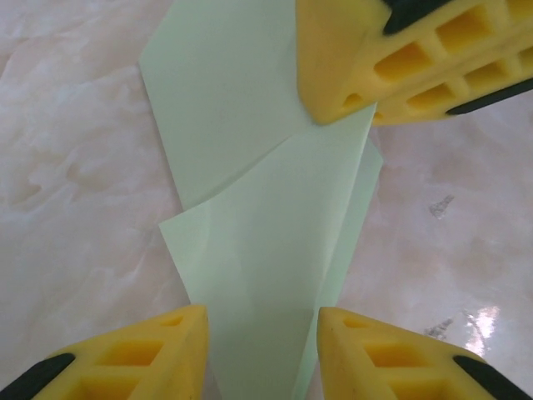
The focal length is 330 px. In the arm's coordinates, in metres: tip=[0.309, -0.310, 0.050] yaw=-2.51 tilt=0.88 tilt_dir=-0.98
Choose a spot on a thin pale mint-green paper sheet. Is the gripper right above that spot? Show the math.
Thin pale mint-green paper sheet: at (261, 253)
Spot straight below the gripper: (260, 328)
Offset right in the picture: about 0.000 m
Offset up in the picture: about 0.025 m
Picture right, in the arm's axes = (cos(yaw), sin(yaw)) = (cos(-2.51), sin(-2.51)) = (-0.807, -0.590)
Picture up, in the arm's axes = (-sin(yaw), cos(yaw)) = (0.590, -0.807)
Move = offset right * picture right + offset up * picture up = 0.000 * (-0.807, -0.590) + 0.025 * (0.590, -0.807) = (0.015, -0.020) m
New position = tip + move = (0.309, -0.310) + (0.015, -0.020) = (0.324, -0.330) m
Length of the move = sqrt(0.015^2 + (-0.020)^2) = 0.025 m
Lined up (within 0.02 m)? 0.025 >= 0.02, so no
